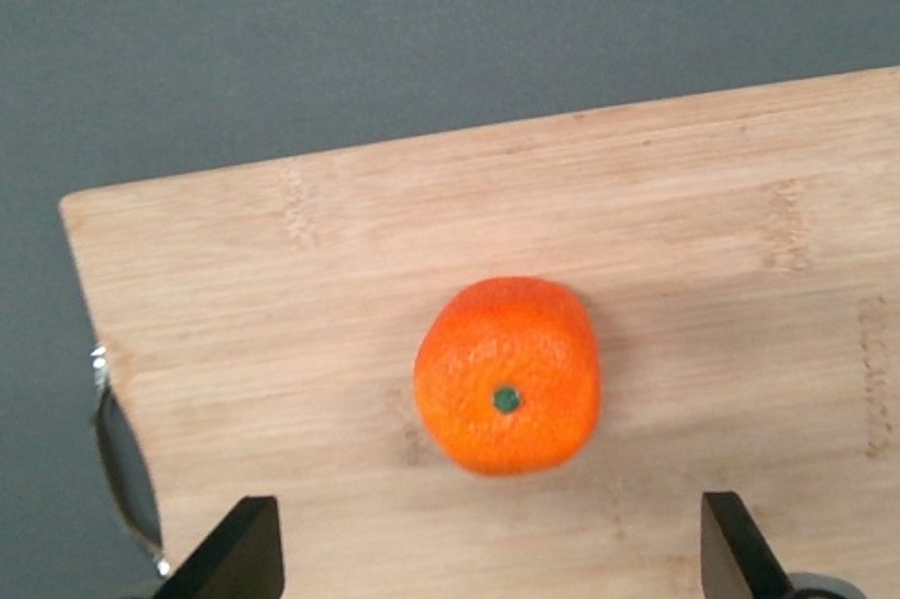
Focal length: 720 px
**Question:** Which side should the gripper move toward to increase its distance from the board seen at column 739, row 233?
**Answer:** left

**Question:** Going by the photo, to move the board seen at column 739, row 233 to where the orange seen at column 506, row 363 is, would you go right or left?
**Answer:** left

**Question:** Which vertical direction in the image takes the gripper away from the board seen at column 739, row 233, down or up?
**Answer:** down

